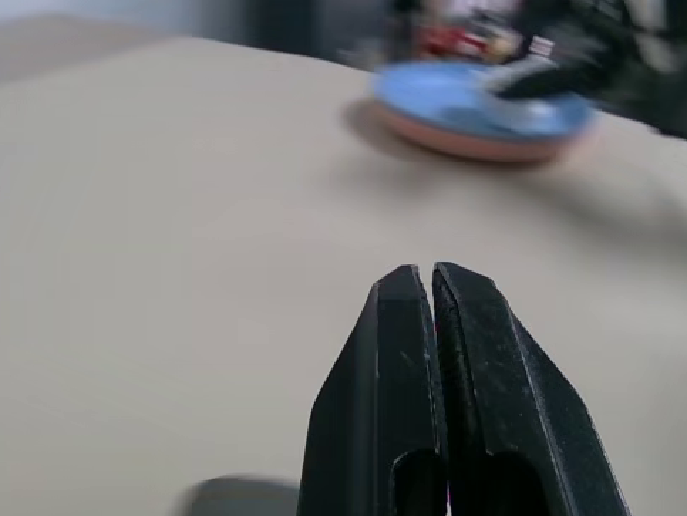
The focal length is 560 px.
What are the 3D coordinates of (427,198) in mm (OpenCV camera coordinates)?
(55, -39, 363)

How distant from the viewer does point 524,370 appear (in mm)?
68

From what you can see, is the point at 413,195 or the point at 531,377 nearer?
the point at 531,377

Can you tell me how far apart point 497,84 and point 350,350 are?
386 millimetres

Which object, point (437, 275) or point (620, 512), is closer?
point (620, 512)

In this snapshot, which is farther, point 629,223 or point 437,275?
point 629,223

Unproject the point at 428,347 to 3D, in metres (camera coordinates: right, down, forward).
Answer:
(0.011, 0.011, 0.071)

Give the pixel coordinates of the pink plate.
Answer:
(468, 144)

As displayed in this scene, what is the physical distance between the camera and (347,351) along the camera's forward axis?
7.6 cm

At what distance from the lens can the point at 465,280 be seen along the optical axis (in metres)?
0.085

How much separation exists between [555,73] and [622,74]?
4.4 centimetres

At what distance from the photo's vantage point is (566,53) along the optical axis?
0.373m

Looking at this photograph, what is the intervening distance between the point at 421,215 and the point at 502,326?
0.271 m

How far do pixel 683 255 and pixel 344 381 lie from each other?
334 millimetres

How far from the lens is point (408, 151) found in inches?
16.73

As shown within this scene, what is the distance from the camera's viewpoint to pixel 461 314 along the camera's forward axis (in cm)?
7.6

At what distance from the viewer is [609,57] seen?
352 millimetres

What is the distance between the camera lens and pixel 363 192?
36.2 cm
